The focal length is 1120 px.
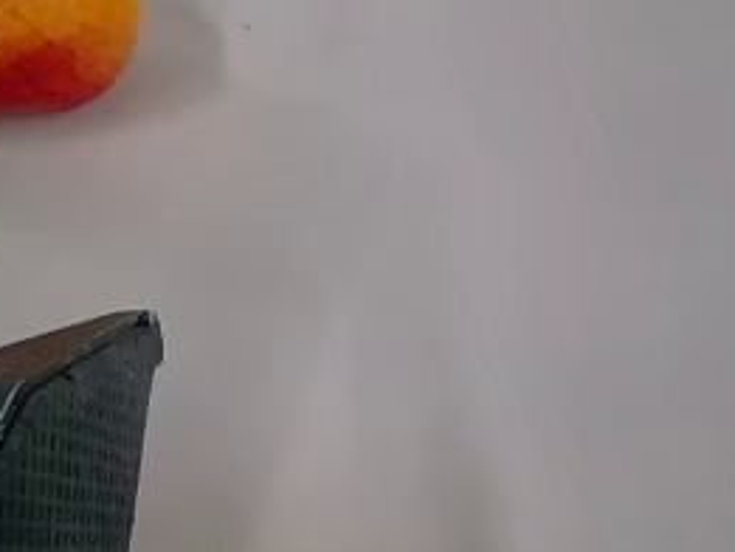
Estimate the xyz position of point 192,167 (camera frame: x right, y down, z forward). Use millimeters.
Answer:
(-36, -23, 239)

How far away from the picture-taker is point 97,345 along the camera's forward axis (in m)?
0.090

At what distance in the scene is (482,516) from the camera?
192 mm

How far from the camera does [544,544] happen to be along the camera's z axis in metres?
0.189

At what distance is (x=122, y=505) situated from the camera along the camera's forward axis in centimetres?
9.4

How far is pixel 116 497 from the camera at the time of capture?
0.301 ft

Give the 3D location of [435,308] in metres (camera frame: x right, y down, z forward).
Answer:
(0.014, 0.006, 0.222)

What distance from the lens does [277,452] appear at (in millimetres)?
196

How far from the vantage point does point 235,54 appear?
10.48 inches

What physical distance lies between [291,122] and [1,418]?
0.185 m

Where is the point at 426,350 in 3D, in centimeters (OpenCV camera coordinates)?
(1.2, 1.4, 21.5)

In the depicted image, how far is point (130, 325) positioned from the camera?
99mm

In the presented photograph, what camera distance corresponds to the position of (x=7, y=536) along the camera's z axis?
69 mm
